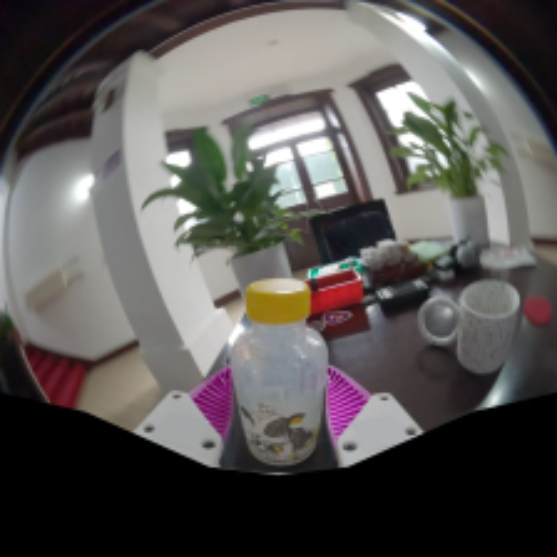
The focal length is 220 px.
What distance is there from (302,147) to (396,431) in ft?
13.066

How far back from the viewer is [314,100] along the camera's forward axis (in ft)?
8.774

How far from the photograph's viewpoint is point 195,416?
0.077m

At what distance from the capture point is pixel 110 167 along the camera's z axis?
34.60 inches

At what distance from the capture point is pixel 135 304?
44.14 inches

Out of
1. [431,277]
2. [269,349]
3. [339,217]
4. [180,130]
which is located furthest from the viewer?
[180,130]

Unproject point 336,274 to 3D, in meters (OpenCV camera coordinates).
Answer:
(0.137, -0.007, 0.507)

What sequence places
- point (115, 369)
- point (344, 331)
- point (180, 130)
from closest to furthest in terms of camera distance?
point (344, 331), point (115, 369), point (180, 130)

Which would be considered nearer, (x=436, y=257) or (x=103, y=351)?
(x=436, y=257)

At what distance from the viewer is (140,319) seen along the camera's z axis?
1.151m

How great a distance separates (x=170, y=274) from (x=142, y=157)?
79.3 centimetres

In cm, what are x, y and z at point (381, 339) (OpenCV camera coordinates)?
(16.0, 9.6, 30.4)

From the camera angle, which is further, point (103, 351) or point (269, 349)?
point (103, 351)

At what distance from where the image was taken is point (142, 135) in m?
0.990

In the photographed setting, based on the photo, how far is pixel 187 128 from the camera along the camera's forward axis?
2.816 metres

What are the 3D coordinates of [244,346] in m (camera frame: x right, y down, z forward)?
(-0.017, 0.035, 0.105)

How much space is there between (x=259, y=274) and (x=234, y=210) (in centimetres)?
17.3

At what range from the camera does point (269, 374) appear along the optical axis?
0.313 feet

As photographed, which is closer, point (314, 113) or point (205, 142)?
point (205, 142)

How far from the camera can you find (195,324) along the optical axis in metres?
1.277

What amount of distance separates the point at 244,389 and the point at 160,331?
1.289m

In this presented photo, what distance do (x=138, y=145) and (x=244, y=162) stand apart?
1.079m

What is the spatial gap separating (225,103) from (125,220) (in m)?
3.339
